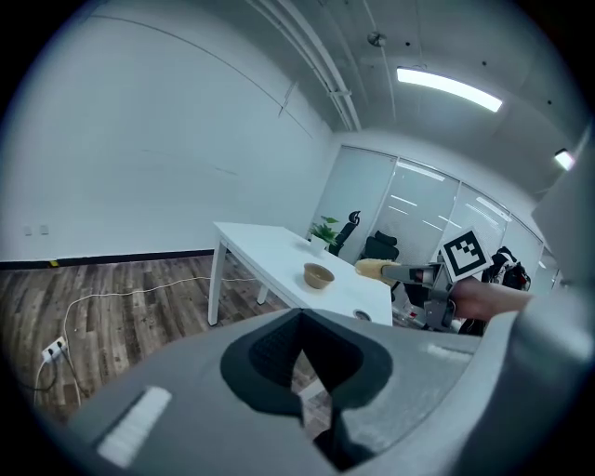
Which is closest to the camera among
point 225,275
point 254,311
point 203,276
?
point 254,311

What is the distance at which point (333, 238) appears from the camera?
74.5cm

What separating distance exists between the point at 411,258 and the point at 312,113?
2733 millimetres

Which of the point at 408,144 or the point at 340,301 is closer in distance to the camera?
the point at 340,301

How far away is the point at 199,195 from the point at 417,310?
10.300ft

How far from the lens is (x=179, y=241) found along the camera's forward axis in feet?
4.095

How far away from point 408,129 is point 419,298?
294.4 cm

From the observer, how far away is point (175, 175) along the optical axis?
0.977 meters

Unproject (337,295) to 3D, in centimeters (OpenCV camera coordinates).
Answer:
(13.4, 19.6, 45.3)

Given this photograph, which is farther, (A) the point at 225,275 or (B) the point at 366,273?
(A) the point at 225,275

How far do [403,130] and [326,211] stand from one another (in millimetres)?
2047

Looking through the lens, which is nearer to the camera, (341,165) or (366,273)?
(366,273)

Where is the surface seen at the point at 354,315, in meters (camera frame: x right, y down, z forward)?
(0.164, 0.228, 0.367)

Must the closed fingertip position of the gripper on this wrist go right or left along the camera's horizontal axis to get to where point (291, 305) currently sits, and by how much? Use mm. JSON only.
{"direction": "left", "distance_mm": 30}

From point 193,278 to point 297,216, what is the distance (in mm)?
1845

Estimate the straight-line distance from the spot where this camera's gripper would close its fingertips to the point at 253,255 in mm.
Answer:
429

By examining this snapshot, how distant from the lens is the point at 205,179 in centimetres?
121.9

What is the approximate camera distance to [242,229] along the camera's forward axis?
0.737m

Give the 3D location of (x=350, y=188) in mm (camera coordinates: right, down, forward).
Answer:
(901, -888, 2316)

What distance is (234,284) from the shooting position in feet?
4.319

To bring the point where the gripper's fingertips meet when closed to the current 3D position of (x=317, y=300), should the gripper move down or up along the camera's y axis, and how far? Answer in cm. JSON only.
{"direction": "down", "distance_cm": 12.8}

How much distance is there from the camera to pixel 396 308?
5.914 feet

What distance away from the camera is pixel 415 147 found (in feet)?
5.374

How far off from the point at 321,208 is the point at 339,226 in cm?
51.3

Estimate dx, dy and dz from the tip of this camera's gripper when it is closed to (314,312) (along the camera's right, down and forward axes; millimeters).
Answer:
(4, 4, -10)

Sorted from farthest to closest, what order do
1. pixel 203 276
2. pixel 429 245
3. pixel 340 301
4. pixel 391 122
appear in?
1. pixel 391 122
2. pixel 429 245
3. pixel 203 276
4. pixel 340 301

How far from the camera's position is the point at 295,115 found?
63.64 inches
